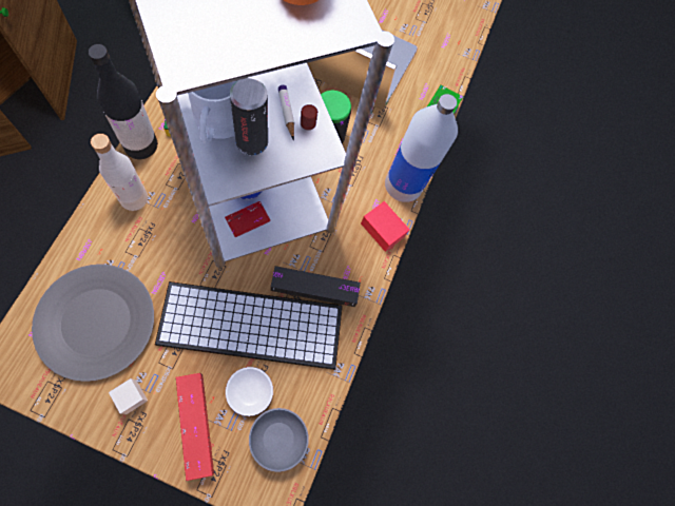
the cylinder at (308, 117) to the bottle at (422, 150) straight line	24.5 centimetres
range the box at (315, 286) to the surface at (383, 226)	19.4 centimetres
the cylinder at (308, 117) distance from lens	82.0 centimetres
